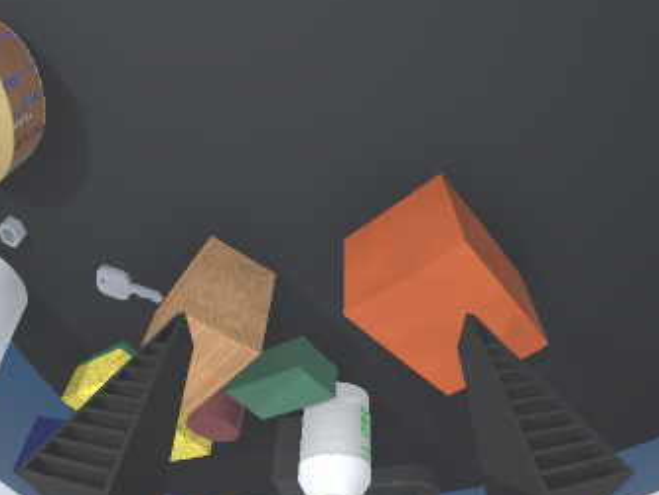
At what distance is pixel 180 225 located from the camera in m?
0.222

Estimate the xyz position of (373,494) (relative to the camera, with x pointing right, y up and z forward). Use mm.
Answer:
(42, -239, 387)

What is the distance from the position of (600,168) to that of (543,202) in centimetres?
3.5

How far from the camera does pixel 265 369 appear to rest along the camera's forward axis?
26.5 cm

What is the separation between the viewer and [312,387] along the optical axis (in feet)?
0.858

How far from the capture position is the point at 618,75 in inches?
6.42

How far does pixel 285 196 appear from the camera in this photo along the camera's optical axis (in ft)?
0.686

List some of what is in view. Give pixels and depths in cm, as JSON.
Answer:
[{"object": "block", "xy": [218, 316], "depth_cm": 19.3}, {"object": "nut", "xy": [8, 233], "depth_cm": 22.9}, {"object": "key", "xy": [123, 284], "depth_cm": 24.7}, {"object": "cylinder", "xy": [218, 419], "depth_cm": 27.7}, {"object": "bottle", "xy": [336, 458], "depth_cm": 25.3}]

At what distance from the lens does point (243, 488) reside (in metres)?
0.441

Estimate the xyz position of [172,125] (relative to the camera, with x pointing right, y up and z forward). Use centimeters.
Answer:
(-7.1, 5.4, 18.8)

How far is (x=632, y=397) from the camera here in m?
0.329

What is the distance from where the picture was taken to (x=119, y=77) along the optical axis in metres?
0.174
